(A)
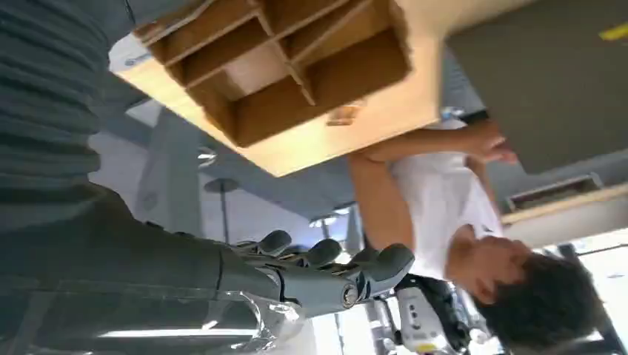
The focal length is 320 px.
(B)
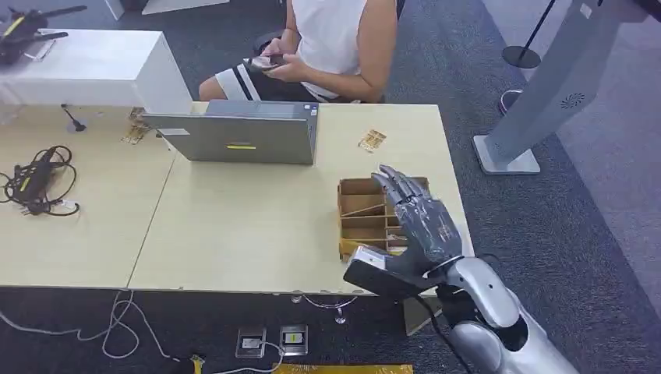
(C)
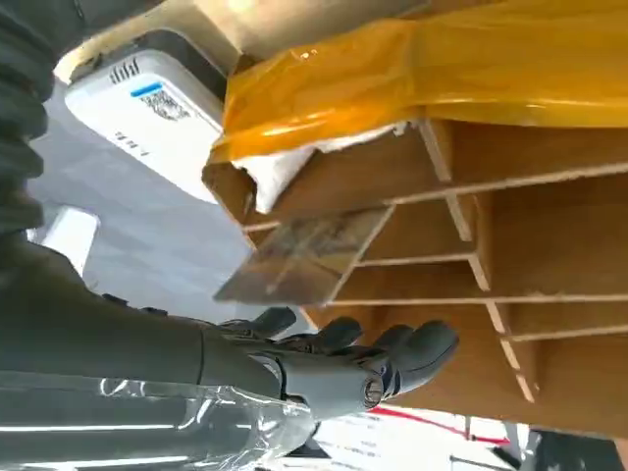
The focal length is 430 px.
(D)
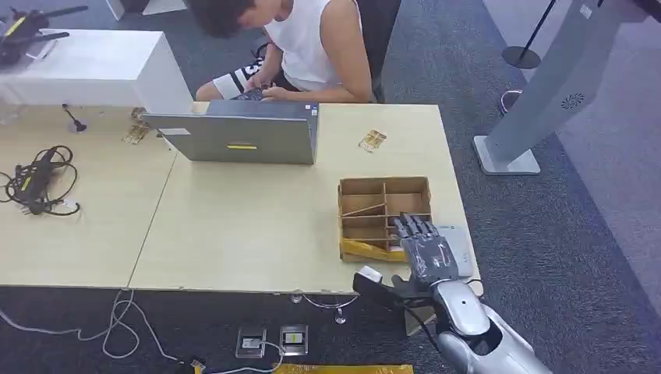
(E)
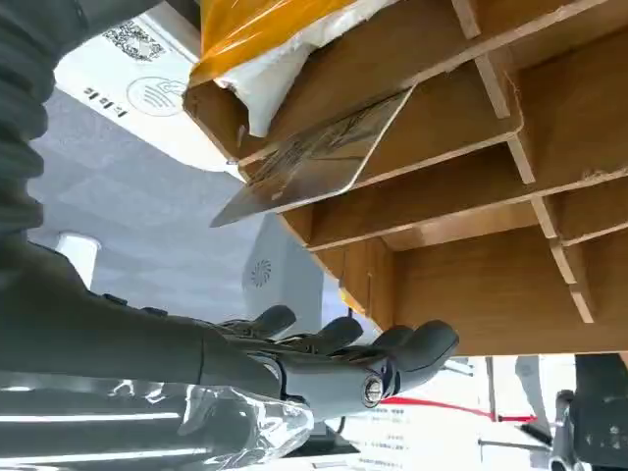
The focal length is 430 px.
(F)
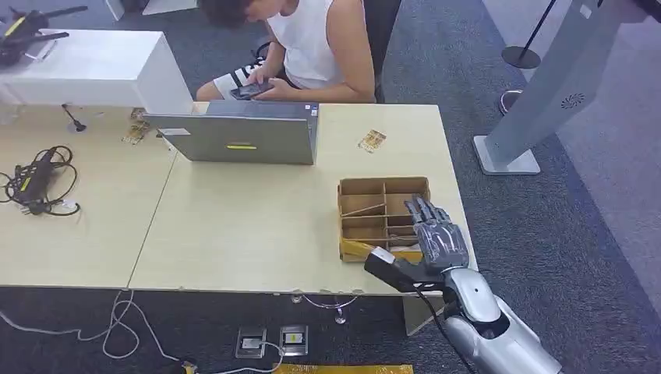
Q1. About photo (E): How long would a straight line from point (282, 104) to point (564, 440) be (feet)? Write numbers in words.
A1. seven feet

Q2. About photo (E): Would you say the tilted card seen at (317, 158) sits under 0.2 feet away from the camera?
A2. nope

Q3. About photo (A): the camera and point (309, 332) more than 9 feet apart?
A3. yep

